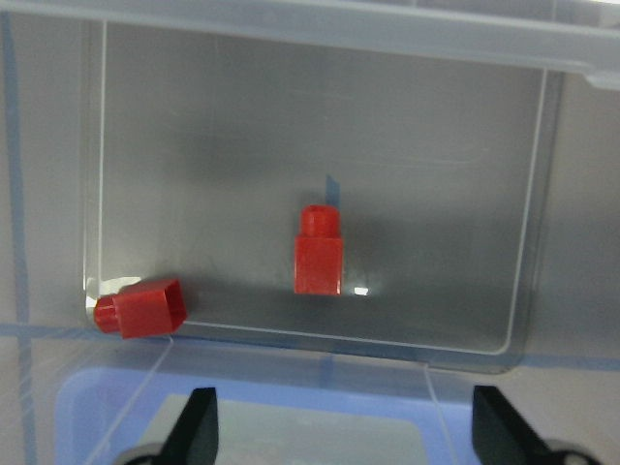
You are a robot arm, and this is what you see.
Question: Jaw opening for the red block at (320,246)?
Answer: about 3.0 cm

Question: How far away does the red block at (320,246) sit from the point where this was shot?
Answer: about 29.0 cm

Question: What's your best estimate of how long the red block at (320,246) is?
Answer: about 5.8 cm

